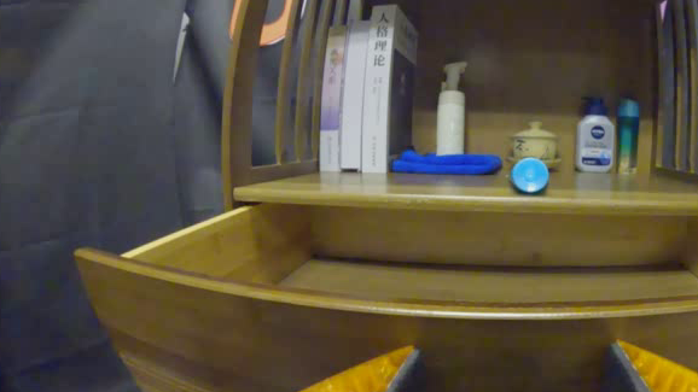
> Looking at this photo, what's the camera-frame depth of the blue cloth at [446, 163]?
Around 0.512 m.
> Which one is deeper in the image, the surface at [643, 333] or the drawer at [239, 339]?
The drawer at [239, 339].
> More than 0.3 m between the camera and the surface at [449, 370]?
No.
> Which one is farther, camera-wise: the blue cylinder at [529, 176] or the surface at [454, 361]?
The blue cylinder at [529, 176].
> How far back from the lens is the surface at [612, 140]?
Around 0.512 m.
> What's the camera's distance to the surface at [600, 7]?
Around 0.512 m.
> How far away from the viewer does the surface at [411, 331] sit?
Around 0.144 m.
